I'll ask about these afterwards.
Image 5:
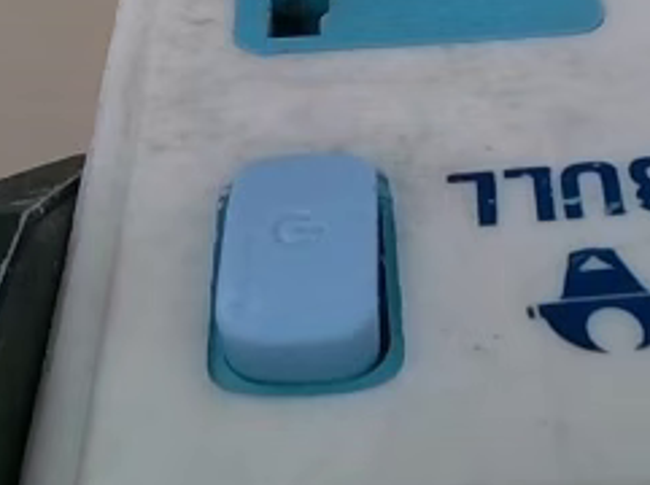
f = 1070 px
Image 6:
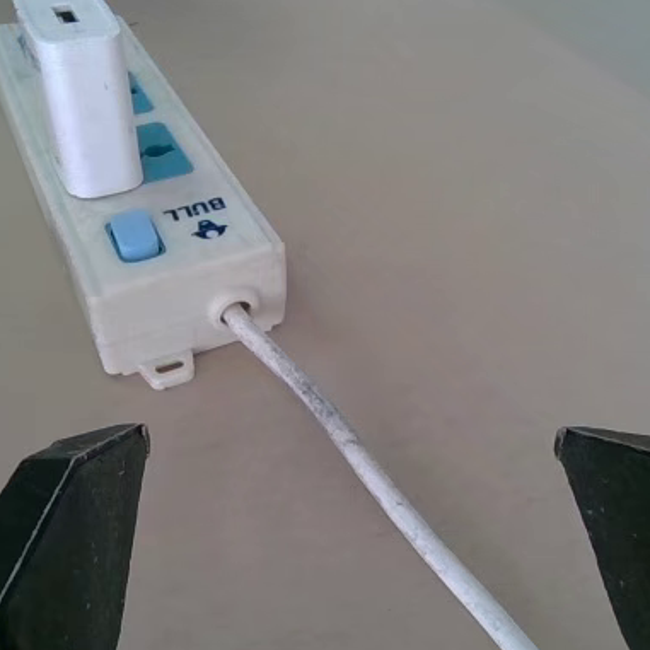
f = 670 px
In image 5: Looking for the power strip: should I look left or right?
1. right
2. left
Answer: 1
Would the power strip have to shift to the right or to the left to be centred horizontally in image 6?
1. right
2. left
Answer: 1
